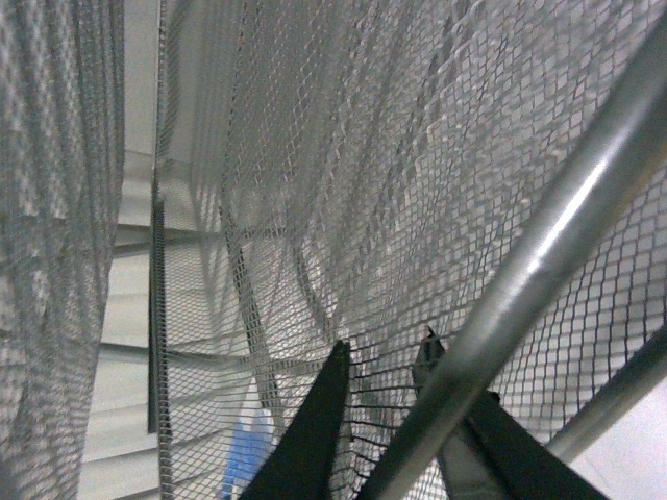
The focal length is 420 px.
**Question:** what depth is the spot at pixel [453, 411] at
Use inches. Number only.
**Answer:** 2.9

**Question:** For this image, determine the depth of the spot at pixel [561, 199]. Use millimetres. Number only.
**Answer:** 54

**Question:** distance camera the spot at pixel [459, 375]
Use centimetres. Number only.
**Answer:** 7.0

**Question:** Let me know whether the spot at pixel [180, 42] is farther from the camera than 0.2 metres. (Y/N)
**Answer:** Y

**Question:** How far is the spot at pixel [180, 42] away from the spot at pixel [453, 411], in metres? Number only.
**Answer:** 0.354

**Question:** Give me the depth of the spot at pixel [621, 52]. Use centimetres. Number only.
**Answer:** 10.5

